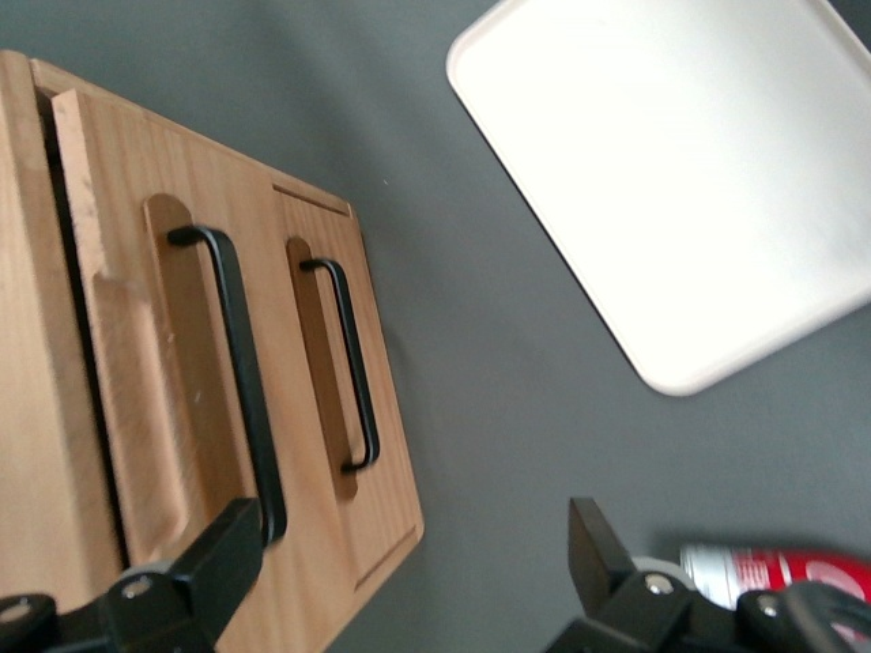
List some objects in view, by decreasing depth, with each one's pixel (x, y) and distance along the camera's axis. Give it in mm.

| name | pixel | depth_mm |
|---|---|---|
| white tray | [701, 169] | 435 |
| red can | [721, 574] | 419 |
| wooden cabinet | [123, 427] | 235 |

